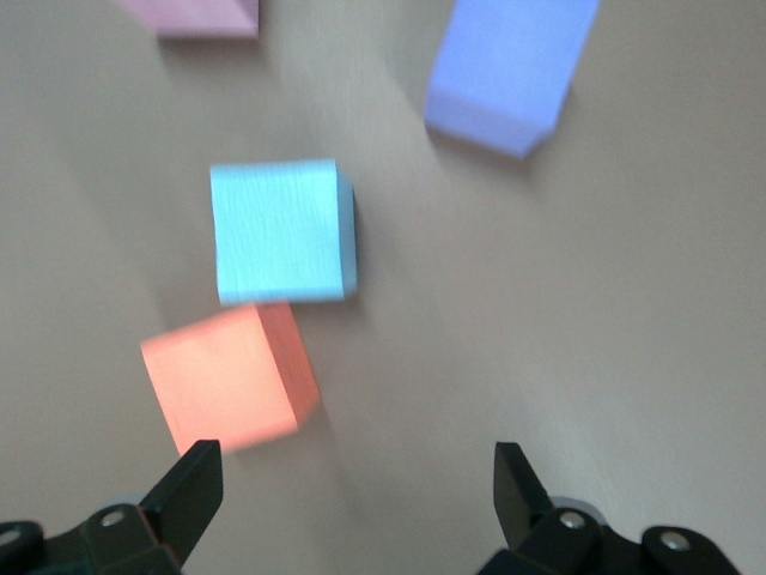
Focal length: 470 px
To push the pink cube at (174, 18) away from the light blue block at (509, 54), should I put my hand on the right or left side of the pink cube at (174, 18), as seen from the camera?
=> right
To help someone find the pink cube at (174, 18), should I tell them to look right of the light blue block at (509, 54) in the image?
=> no
